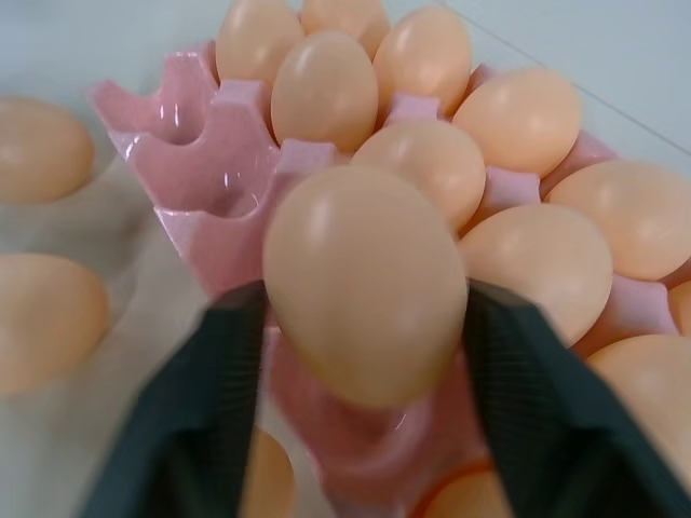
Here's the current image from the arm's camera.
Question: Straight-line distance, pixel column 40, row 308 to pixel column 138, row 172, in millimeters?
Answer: 53 millimeters

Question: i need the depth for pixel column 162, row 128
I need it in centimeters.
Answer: 17.6 centimeters

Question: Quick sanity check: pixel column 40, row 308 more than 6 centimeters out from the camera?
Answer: Yes

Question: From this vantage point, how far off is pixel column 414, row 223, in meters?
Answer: 0.087 meters

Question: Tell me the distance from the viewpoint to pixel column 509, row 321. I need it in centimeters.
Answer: 7.4 centimeters

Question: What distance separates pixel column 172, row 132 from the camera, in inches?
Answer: 7.0 inches

